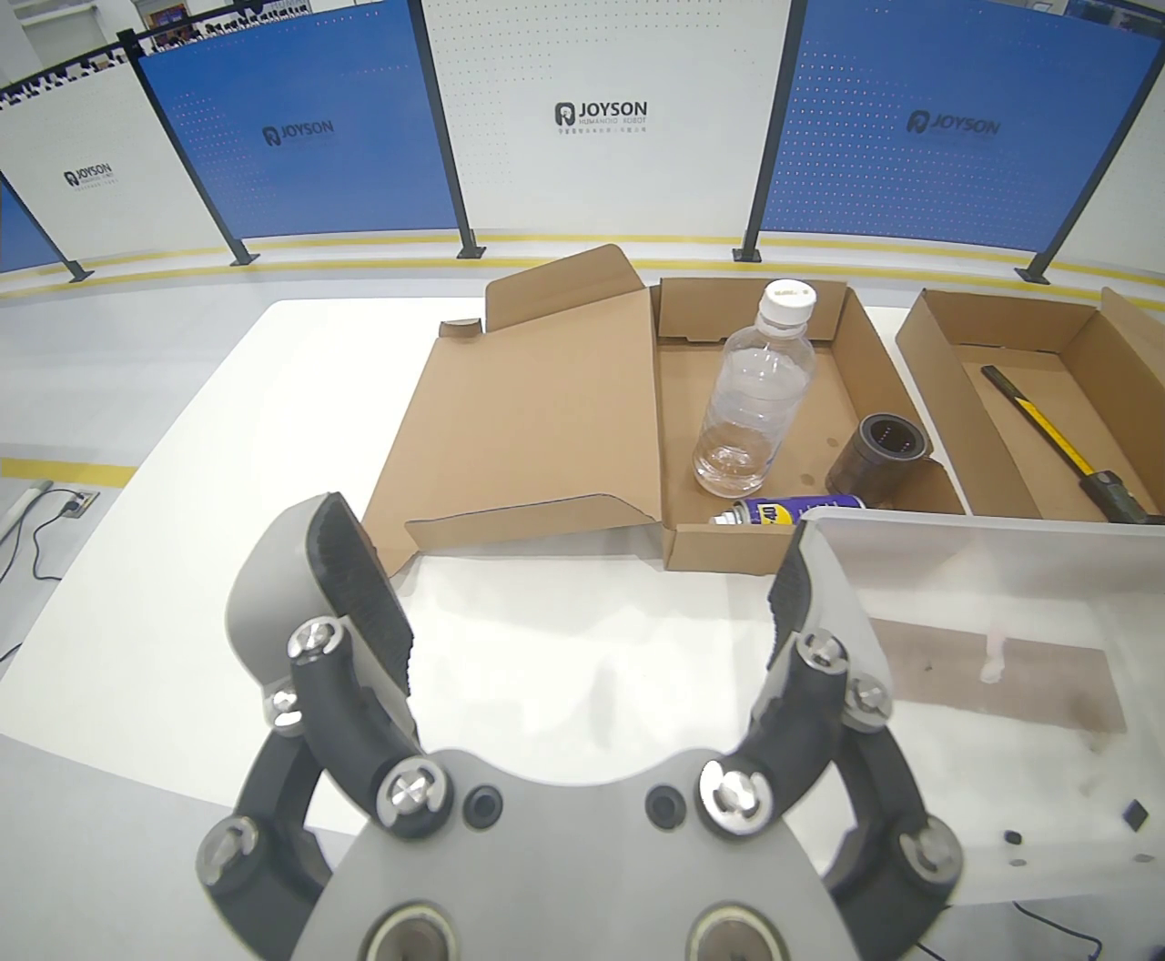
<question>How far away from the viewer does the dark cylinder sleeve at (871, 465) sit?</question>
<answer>13.2 in</answer>
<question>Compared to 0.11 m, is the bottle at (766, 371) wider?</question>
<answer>No</answer>
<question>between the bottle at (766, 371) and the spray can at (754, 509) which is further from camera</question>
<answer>The spray can</answer>
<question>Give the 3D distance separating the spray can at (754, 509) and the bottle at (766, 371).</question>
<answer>4.1 in</answer>
